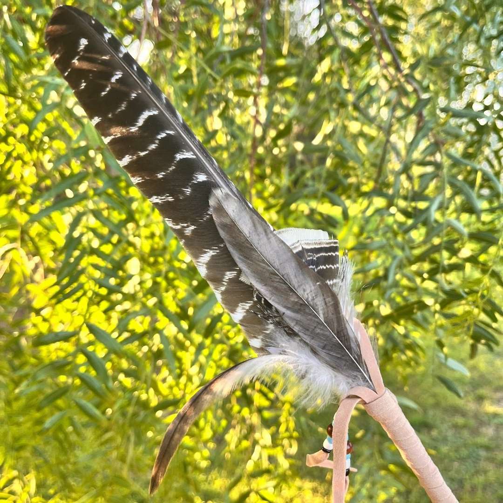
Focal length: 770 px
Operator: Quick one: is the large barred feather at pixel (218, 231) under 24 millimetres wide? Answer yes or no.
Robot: no
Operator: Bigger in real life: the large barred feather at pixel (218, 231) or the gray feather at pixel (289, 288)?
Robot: the large barred feather
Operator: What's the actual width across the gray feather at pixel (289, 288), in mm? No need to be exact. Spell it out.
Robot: thirty-one millimetres
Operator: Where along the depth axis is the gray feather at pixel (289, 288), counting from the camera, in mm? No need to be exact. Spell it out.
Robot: four hundred forty-nine millimetres
